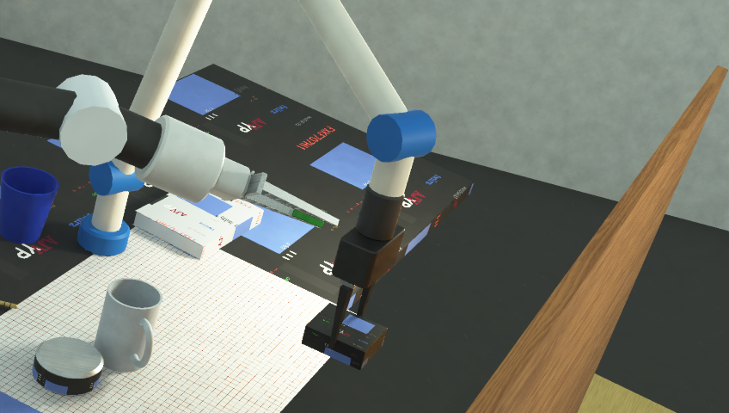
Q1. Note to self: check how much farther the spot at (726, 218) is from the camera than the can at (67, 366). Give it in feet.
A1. Roughly 11.7 ft.

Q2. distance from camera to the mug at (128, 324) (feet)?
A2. Roughly 5.7 ft from the viewpoint.

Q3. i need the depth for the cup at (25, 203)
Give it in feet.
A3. The cup at (25, 203) sits about 6.3 ft away.

